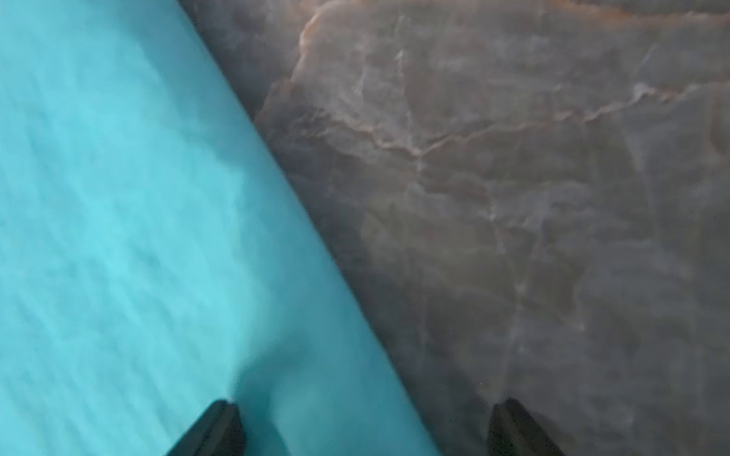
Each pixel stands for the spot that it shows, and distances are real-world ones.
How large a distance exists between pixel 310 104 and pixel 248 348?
5.9 cm

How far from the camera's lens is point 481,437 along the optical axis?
0.102 metres

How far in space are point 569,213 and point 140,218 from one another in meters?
0.102

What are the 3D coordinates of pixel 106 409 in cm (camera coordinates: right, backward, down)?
(-6.9, -11.1, 4.5)

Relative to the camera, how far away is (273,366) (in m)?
0.092

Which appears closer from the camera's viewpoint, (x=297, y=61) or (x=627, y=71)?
(x=627, y=71)

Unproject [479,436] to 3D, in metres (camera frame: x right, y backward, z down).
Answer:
(0.027, -0.102, 0.046)

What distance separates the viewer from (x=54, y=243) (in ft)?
0.362

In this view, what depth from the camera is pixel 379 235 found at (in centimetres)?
10.5

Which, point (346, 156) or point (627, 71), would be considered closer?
point (627, 71)

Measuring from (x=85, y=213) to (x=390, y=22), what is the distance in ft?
0.299

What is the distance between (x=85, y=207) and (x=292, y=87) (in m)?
0.062

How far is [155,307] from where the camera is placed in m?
0.104

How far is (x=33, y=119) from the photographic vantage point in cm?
10.6

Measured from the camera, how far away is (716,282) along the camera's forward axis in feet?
0.278

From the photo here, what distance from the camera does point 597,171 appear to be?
0.089 meters

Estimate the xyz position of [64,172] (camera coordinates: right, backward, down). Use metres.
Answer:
(-0.080, -0.106, -0.014)

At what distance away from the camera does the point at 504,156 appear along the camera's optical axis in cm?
9.4

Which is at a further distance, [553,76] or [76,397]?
[76,397]

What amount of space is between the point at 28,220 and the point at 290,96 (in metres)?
0.079

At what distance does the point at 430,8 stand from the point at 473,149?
0.110 feet
